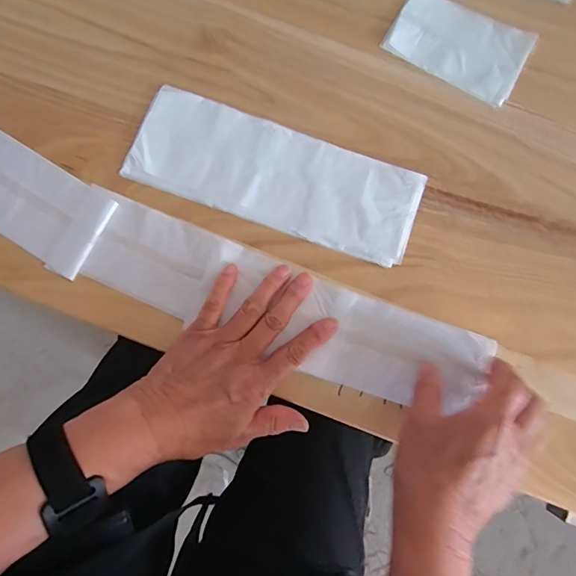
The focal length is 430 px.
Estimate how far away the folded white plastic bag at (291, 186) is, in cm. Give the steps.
Edge pixels: (138, 130), (413, 226)
Real size ≈ 25.8 cm
Apparent size = √((413 − 138)² + (226 − 130)²) = 291 px
Distance from the camera = focal length × real size / apparent size = 430 × 25.8 / 291 = 38.1 cm
